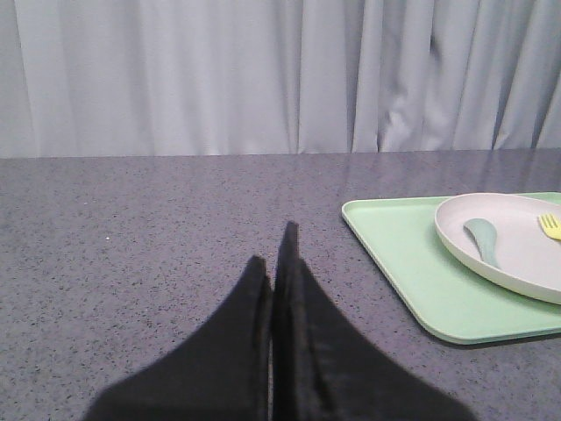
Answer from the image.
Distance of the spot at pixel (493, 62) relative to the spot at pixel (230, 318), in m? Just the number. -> 0.893
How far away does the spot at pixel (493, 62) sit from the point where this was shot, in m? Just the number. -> 0.828
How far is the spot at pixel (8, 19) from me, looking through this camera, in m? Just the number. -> 0.628
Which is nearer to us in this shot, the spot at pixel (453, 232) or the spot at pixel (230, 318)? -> spot at pixel (230, 318)
